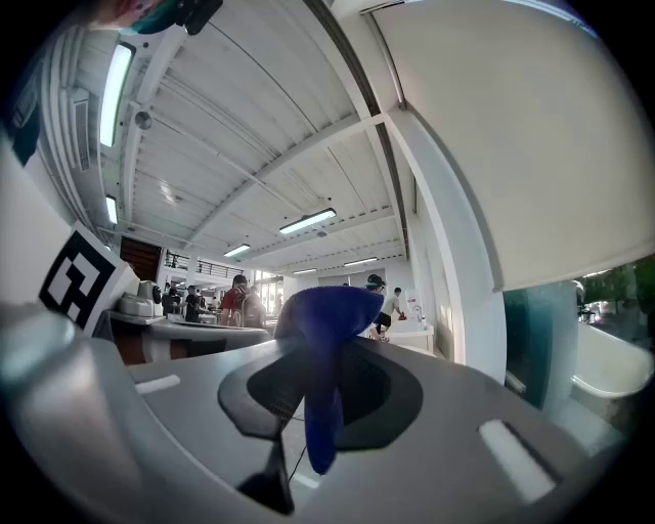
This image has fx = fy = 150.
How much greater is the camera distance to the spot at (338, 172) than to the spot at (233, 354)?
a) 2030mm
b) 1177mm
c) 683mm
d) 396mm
a
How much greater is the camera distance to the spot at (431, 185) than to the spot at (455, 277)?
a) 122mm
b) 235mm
a
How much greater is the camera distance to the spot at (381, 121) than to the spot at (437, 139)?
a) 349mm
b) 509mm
b
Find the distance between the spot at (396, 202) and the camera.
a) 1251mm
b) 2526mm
b
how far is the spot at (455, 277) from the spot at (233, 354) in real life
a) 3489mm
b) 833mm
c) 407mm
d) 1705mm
b
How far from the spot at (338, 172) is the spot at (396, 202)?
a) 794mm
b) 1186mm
b
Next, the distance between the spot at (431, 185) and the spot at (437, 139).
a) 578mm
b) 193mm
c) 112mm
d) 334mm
d
